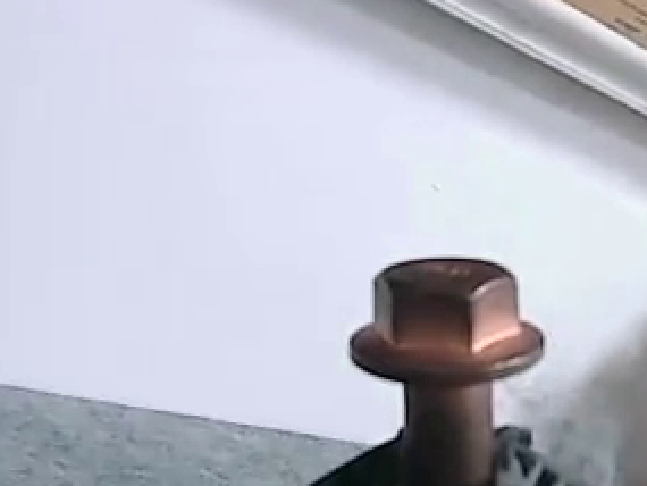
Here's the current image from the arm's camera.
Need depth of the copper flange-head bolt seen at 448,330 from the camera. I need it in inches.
4.4

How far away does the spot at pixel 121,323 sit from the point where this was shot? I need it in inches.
20.0

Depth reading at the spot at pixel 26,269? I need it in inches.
18.9

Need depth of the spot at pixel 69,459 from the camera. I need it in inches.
17.8

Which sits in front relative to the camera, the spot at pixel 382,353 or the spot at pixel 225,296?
spot at pixel 382,353

